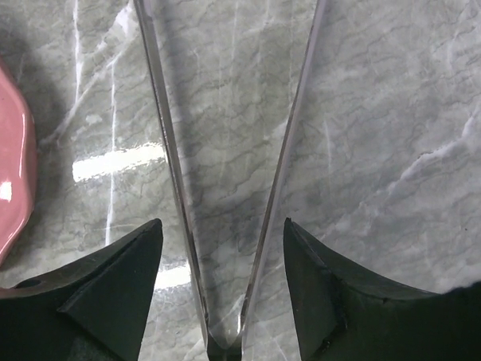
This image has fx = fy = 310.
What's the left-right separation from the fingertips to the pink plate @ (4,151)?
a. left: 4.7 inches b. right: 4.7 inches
a. left: 4.7 inches
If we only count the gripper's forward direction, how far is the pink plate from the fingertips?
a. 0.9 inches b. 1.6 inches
b. 1.6 inches
